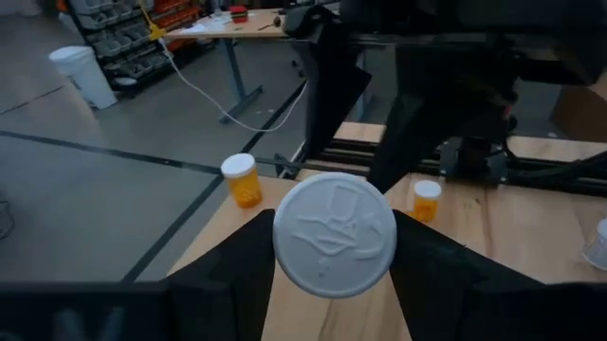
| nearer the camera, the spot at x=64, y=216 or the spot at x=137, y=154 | the spot at x=64, y=216 |
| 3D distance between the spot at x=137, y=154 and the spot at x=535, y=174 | 2.68 m |
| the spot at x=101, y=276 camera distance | 1.60 m |
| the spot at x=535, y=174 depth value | 0.58 m |
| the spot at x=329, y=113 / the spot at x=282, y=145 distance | 2.17 m |
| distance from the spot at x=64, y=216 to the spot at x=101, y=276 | 0.72 m |
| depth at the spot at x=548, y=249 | 0.49 m |
